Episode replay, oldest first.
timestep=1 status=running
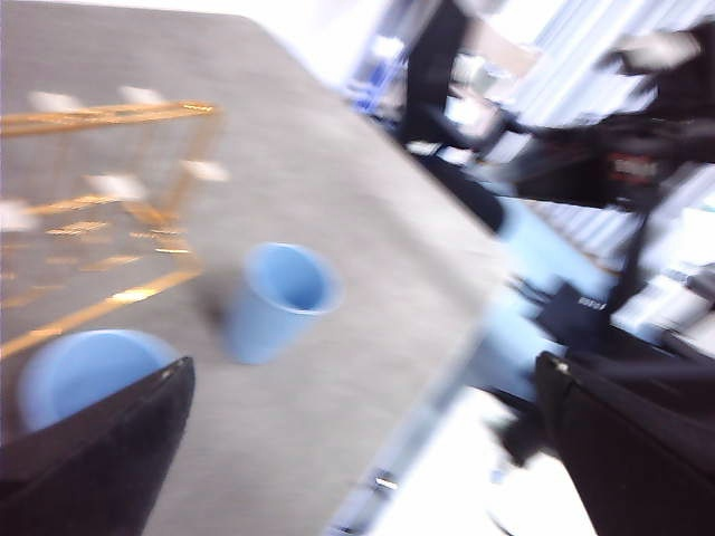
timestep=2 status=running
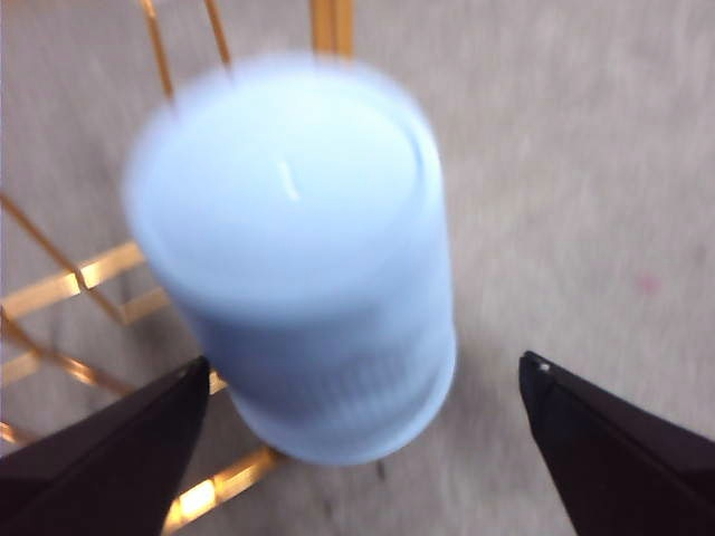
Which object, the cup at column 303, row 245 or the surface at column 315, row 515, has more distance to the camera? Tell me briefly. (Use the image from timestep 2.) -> That would be the surface at column 315, row 515.
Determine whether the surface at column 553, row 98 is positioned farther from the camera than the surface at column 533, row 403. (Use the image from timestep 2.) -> yes
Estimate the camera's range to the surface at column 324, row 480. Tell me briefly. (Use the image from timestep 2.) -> 8.0 inches, roughly.
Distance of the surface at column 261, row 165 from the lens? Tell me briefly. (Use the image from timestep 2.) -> It's about 3.5 inches away.
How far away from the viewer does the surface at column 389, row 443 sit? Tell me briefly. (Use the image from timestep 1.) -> Roughly 20.9 inches from the viewpoint.
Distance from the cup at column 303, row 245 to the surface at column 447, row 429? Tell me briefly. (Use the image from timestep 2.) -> They're about 6.1 inches apart.
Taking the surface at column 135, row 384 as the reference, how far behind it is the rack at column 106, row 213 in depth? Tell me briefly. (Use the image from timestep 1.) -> About 16.4 inches further away.
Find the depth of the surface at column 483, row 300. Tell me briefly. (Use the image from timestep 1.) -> Close to 32.1 inches.
